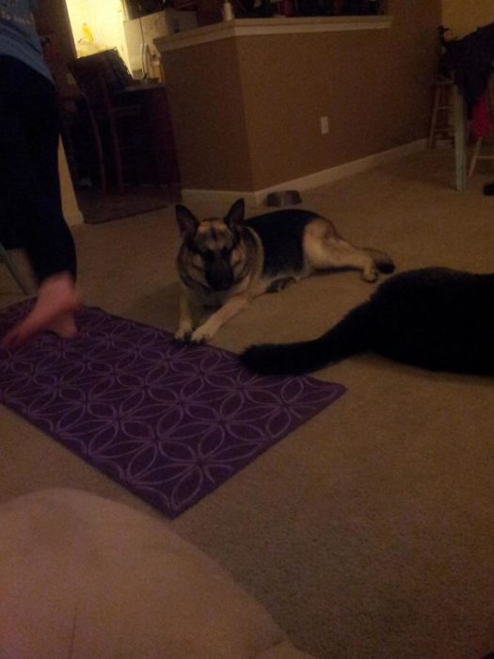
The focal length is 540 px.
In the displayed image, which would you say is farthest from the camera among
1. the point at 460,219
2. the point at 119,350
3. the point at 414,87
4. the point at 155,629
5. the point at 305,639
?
the point at 414,87

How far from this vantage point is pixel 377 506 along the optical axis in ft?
3.41

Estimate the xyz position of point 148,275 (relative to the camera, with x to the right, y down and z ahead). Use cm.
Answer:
(-50, -27, 273)

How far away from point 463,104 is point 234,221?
198 centimetres

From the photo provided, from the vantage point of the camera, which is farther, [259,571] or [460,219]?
[460,219]

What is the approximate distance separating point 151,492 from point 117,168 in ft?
15.8

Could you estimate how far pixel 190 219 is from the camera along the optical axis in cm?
205

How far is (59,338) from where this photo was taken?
207 centimetres

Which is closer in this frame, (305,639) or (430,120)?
(305,639)

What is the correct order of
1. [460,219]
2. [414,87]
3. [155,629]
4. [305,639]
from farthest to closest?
[414,87] → [460,219] → [305,639] → [155,629]

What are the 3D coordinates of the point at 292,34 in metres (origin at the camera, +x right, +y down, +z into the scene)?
(0.33, -2.14, 3.93)

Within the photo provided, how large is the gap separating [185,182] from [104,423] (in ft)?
10.8

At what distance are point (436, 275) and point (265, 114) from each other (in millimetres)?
2682

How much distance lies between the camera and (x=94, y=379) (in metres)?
1.71

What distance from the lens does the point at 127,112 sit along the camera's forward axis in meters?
5.27

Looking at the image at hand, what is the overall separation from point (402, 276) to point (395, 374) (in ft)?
1.07

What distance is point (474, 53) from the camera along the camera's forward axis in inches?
118

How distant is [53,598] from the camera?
378 mm

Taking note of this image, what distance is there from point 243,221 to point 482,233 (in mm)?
1155

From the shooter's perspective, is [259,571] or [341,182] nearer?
[259,571]

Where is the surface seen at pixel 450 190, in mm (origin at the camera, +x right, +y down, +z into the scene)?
(1332, -910, 3551)

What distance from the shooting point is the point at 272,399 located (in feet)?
4.76

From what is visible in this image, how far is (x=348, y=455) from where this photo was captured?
3.93 feet
